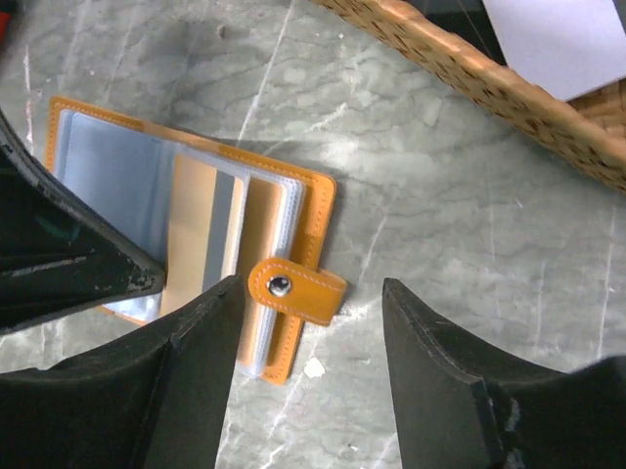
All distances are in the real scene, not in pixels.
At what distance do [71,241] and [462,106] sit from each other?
0.165 meters

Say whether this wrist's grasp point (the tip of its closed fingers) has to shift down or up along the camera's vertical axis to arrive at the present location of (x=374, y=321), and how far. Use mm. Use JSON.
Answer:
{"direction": "down", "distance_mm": 21}

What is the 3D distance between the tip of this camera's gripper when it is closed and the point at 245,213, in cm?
5.2

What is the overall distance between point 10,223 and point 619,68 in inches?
8.57

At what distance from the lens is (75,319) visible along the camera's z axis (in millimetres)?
246

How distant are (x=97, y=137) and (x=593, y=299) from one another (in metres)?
0.234

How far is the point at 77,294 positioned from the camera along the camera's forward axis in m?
0.183

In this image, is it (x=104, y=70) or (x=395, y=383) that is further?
(x=104, y=70)

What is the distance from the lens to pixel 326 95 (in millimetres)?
180

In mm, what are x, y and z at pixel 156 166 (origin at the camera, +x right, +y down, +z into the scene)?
(-74, -32, 203)

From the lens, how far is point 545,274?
0.535 ft

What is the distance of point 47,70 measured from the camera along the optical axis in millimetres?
225

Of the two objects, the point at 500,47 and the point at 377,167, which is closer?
the point at 500,47

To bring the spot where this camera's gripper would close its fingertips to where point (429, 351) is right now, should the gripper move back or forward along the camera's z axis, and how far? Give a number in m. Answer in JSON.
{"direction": "back", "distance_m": 0.068}

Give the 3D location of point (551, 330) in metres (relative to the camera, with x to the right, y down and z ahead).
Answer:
(0.095, 0.038, 0.166)

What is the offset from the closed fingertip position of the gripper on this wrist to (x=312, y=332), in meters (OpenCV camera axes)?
(0.000, 0.028, 0.050)

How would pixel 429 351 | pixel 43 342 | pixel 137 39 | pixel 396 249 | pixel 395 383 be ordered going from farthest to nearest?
pixel 43 342, pixel 137 39, pixel 396 249, pixel 395 383, pixel 429 351

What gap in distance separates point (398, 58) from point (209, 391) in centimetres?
14.0

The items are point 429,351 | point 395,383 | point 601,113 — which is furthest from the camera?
point 601,113

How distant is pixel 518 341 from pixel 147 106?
0.657 ft

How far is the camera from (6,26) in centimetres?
22.5

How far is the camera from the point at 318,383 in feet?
0.665

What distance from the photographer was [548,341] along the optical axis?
16.7cm

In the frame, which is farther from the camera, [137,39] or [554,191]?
[137,39]

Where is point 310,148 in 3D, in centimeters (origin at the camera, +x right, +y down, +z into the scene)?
(-0.1, -3.8, 18.6)

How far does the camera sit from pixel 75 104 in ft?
0.710

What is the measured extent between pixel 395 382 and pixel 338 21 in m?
0.142
